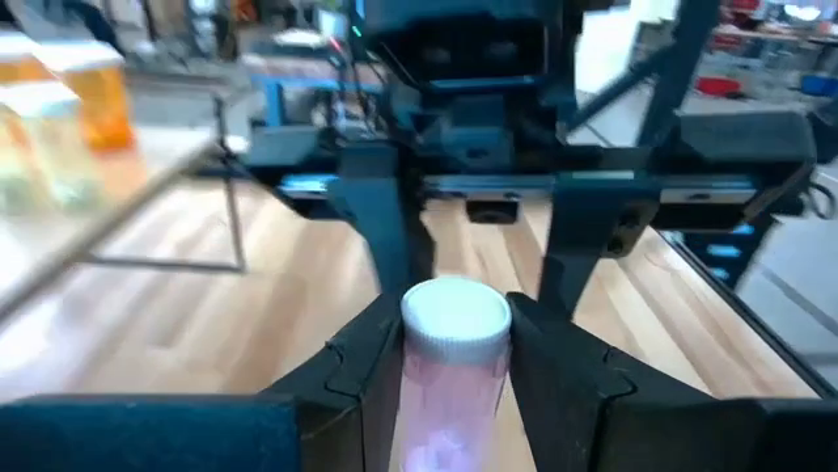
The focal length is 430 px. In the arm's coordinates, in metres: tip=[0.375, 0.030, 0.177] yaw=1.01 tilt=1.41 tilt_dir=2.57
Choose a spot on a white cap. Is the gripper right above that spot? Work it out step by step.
White cap: pixel (456, 319)
Going straight down, the gripper lands at: (460, 313)
Offset right in the picture: about -0.003 m
Offset up in the picture: about -0.011 m
Picture right, in the arm's axes = (cos(yaw), sin(yaw)) = (cos(1.01), sin(1.01)) = (0.532, 0.847)
Picture up, in the arm's axes = (-sin(yaw), cos(yaw)) = (-0.847, 0.532)
Move = offset right * picture right + offset up * picture up = -0.003 * (0.532, 0.847) + (-0.011) * (-0.847, 0.532) = (0.008, -0.008) m
Target = tip + move = (0.375, 0.030) + (0.008, -0.008) = (0.383, 0.022) m
Distance to move = sqrt(0.008^2 + (-0.008)^2) = 0.011 m
Lined up (within 0.02 m)? 0.011 < 0.02, so yes
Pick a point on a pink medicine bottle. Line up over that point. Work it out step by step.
Pink medicine bottle: pixel (451, 380)
Going straight down, the gripper lands at: (460, 313)
Offset right in the picture: about -0.002 m
Offset up in the picture: about -0.017 m
Picture right, in the arm's axes = (cos(yaw), sin(yaw)) = (cos(1.01), sin(1.01)) = (0.532, 0.847)
Picture up, in the arm's axes = (-sin(yaw), cos(yaw)) = (-0.847, 0.532)
Move = offset right * picture right + offset up * picture up = -0.002 * (0.532, 0.847) + (-0.017) * (-0.847, 0.532) = (0.013, -0.011) m
Target = tip + move = (0.375, 0.030) + (0.013, -0.011) = (0.388, 0.019) m
Distance to move = sqrt(0.013^2 + (-0.011)^2) = 0.017 m
Lined up already (within 0.02 m)? 0.017 < 0.02, so yes
